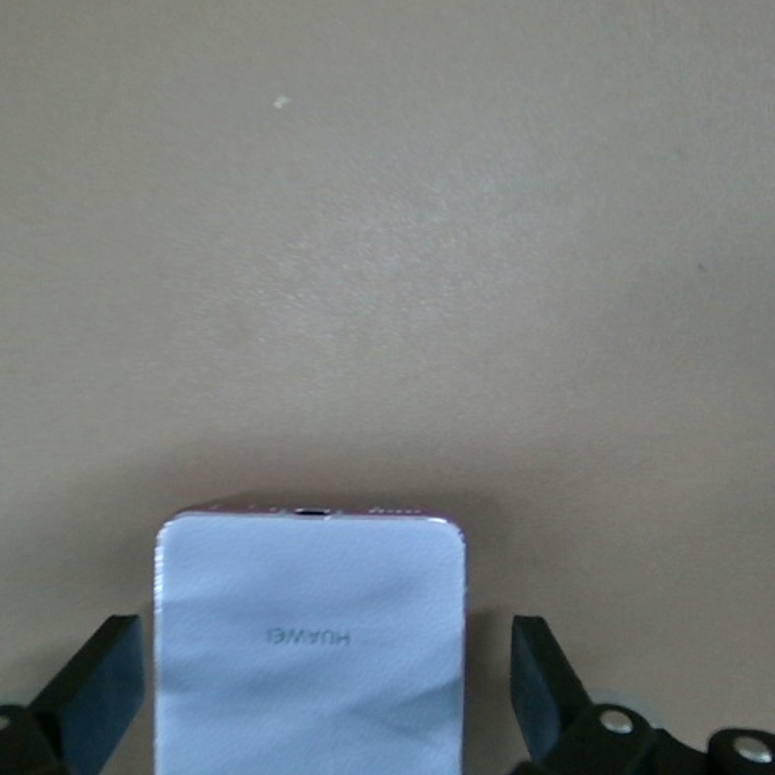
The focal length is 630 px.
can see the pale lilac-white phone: yes
